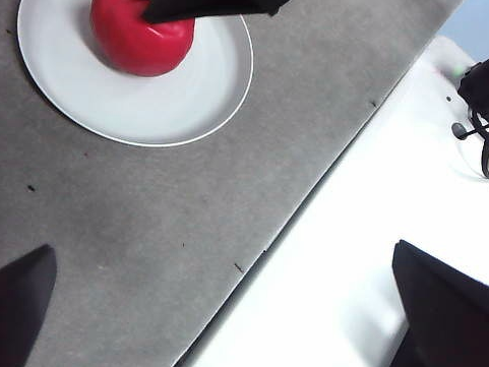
To land on the tomato at pixel column 138, row 47, should the plate at pixel column 174, row 108 move up or down on screen? Answer in JSON.
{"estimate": "up"}
Would the fingertips overshoot the plate at pixel column 174, row 108 if the gripper advanced 50 centimeters? Answer in JSON.
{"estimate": true}
Camera stays still; the tomato at pixel column 138, row 47 moves. Right or left to be horizontally centred? Answer in JSON.
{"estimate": "right"}
Would moving the gripper left take it away from the plate at pixel column 174, row 108? Answer in JSON.
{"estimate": false}
